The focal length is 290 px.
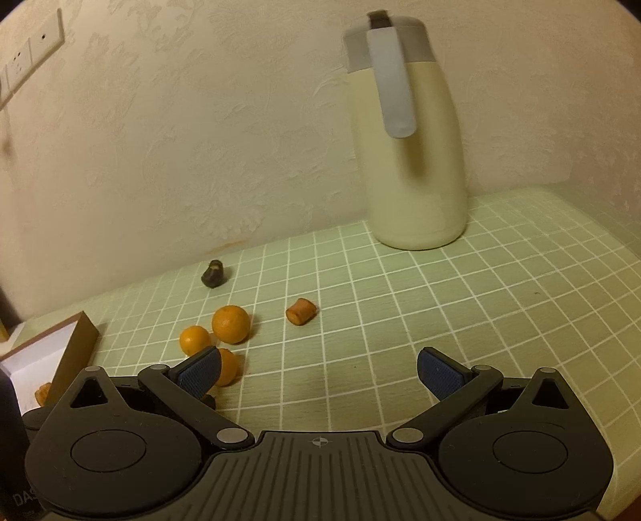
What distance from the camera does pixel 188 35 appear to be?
0.950 ft

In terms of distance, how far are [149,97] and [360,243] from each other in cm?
38.5

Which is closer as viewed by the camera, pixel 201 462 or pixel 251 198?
pixel 201 462

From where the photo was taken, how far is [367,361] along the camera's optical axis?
0.242 meters

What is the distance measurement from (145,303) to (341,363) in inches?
13.16

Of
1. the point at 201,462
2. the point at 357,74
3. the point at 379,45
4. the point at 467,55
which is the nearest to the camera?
the point at 201,462

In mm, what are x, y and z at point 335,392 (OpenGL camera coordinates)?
(11, -91, -225)

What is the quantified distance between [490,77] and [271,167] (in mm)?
379

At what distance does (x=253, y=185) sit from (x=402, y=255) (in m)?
0.243

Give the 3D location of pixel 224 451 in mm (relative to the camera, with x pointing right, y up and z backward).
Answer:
(-20, -36, -52)

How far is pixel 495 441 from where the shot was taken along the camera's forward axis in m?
0.050

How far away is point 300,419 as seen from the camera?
0.212m

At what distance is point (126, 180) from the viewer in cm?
40.1

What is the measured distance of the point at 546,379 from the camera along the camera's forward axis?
0.070 metres

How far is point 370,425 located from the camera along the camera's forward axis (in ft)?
0.639

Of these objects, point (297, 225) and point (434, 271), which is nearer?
point (434, 271)

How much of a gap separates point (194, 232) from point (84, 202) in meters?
0.237

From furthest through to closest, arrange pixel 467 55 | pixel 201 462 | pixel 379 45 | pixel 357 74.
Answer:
pixel 467 55 > pixel 357 74 > pixel 379 45 > pixel 201 462

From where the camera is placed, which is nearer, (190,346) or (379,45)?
(379,45)

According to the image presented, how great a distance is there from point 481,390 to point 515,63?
0.524m

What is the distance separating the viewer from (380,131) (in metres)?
0.278

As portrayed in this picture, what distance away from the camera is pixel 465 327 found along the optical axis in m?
0.241

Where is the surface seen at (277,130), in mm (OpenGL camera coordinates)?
(-62, 207, -388)
